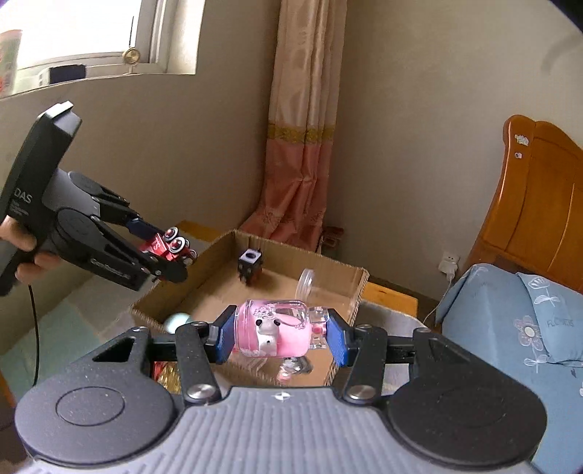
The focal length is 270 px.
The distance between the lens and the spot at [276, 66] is 0.74 metres.
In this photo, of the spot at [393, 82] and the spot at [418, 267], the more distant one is the spot at [418, 267].
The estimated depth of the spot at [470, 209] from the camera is 0.97 metres.
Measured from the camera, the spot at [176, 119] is 0.56 metres away.
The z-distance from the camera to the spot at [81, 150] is 0.37 metres.
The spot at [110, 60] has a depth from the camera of 0.42 metres.
